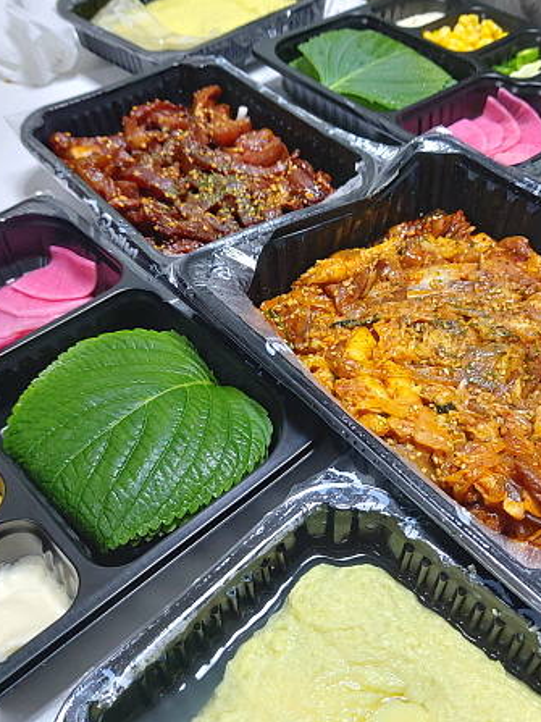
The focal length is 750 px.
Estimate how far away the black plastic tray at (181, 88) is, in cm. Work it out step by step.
Edges: (19, 131), (376, 168)
True size: about 23.6 cm
Apparent size = sqrt((376 - 19)^2 + (168 - 131)^2) = 359 px
Depth = focal length * true size / apparent size = 750 * 23.6 / 359 = 49.3 cm
